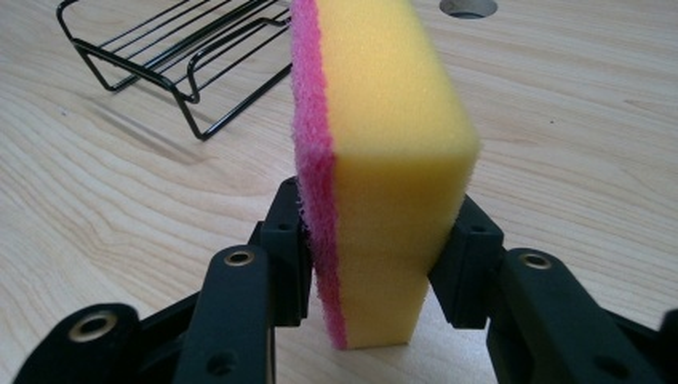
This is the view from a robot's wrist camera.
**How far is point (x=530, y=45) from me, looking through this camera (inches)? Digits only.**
10.3

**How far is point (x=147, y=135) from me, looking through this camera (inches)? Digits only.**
9.2

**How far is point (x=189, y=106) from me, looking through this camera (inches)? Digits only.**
9.8

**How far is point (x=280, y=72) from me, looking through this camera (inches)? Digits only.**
10.2

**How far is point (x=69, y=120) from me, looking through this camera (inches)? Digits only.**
9.9

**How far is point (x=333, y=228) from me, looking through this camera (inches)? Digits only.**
2.7

